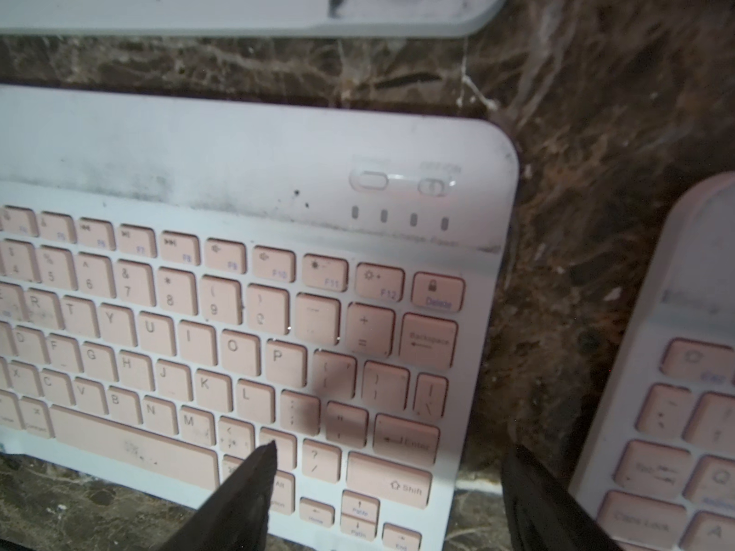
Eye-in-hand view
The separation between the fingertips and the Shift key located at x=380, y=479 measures 1.6 centimeters.
